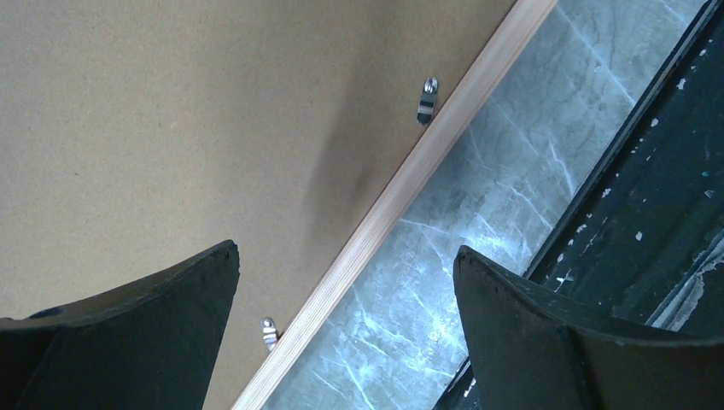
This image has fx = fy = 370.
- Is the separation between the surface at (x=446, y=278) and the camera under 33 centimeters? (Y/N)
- Y
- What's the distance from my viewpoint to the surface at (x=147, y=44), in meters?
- I'd say 0.219 meters.
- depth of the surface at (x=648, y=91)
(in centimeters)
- Its depth is about 18.4 centimeters.
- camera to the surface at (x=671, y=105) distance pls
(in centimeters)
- It's about 18.4 centimeters away.
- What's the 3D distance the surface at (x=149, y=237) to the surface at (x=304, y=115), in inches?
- Straight line: 5.3 inches.
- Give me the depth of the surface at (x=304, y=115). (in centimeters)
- Roughly 21.3 centimeters.
